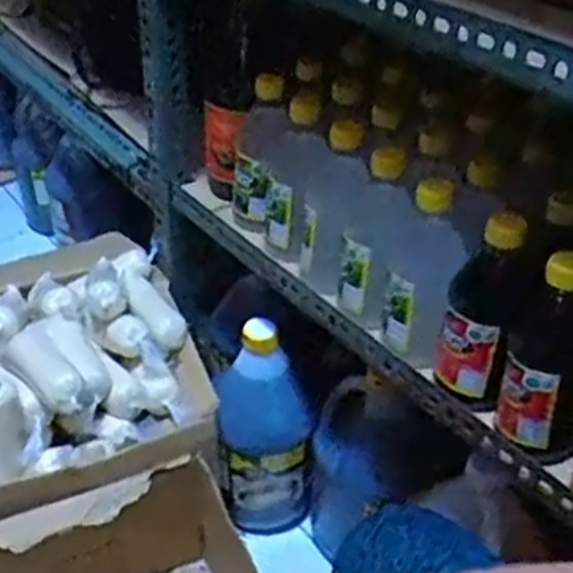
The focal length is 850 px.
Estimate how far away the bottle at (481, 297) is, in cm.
70.0
